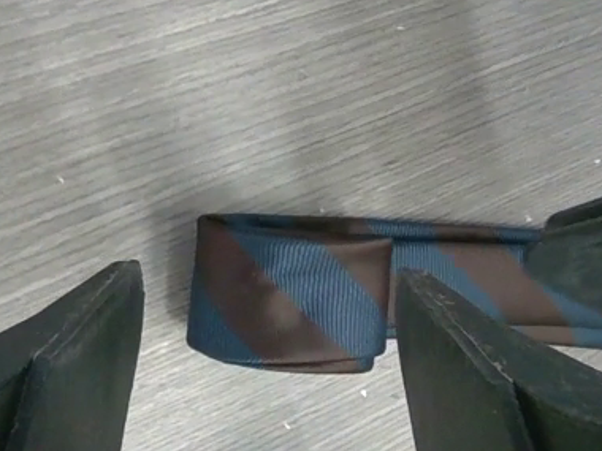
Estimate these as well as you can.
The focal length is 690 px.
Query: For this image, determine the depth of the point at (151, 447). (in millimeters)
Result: 254
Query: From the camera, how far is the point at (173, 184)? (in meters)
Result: 0.243
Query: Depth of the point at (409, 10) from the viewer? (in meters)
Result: 0.268
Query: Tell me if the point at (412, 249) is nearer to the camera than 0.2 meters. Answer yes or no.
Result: No.
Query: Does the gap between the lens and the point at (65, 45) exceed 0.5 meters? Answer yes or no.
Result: No.
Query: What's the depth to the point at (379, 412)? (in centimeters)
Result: 28.8
